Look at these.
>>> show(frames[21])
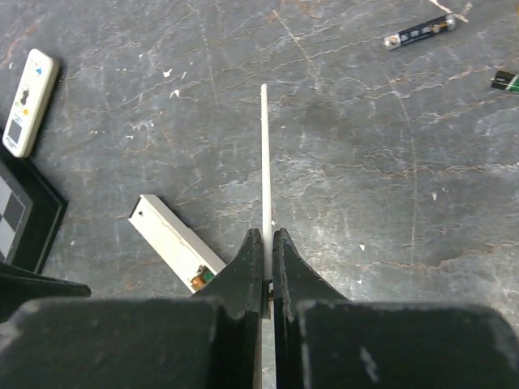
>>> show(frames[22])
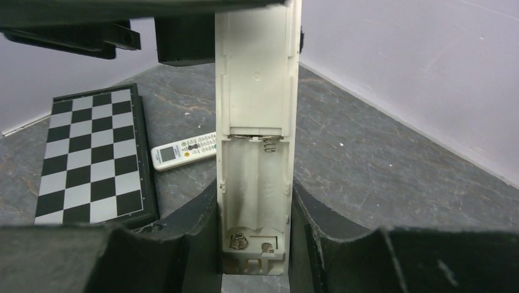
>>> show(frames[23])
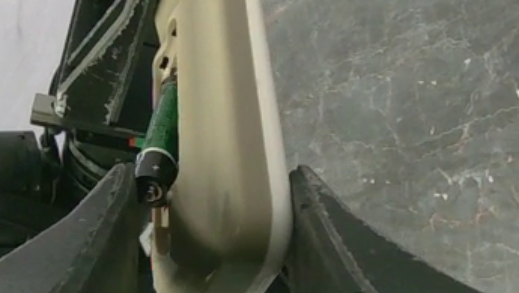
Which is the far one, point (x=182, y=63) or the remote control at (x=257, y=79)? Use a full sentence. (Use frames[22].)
Between point (x=182, y=63) and the remote control at (x=257, y=79), the greater distance from the camera belongs to point (x=182, y=63).

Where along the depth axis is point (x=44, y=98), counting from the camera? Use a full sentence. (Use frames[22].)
The distance between the lens and point (x=44, y=98) is 58.3 cm.

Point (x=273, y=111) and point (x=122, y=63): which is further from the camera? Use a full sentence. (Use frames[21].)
Of the two, point (x=273, y=111) and point (x=122, y=63), the farther is point (x=122, y=63).

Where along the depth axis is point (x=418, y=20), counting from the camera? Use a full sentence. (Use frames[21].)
The range from the camera to point (x=418, y=20) is 22.6 cm.

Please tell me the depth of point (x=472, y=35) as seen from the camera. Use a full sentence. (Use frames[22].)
Measured from the camera, point (x=472, y=35) is 43.3 cm away.

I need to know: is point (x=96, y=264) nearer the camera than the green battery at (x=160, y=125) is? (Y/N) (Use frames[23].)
Y

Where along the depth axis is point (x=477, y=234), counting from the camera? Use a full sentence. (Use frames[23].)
Seen from the camera, point (x=477, y=234) lies at a depth of 37.3 cm.

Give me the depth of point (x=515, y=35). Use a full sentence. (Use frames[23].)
From where the picture was taken, point (x=515, y=35) is about 38.2 cm away.

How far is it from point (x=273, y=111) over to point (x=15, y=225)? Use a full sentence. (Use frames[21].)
The distance from point (x=273, y=111) to point (x=15, y=225) is 33.4 cm.

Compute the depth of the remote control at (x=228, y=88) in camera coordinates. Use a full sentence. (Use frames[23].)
The range from the camera to the remote control at (x=228, y=88) is 14.5 cm.

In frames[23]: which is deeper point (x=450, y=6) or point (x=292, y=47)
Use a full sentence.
Comparing how far point (x=450, y=6) and point (x=292, y=47) are from the camera, the farther is point (x=292, y=47).

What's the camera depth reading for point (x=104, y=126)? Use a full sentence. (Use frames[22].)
Point (x=104, y=126) appears at a camera distance of 47.6 cm.

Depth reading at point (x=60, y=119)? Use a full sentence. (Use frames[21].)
The depth of point (x=60, y=119) is 43.6 cm.

